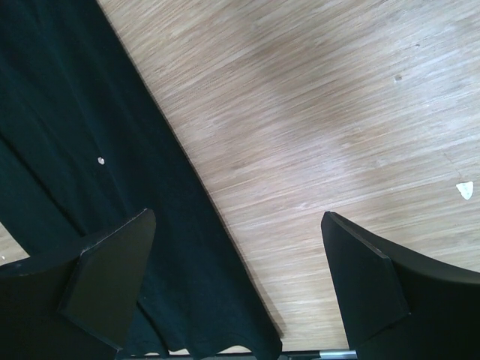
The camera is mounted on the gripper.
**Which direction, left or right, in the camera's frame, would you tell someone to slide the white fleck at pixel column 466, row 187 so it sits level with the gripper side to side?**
Left

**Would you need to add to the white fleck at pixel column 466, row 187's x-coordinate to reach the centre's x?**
No

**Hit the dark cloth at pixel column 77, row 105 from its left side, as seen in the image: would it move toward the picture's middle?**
Yes

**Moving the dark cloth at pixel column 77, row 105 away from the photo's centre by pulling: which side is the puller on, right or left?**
Left

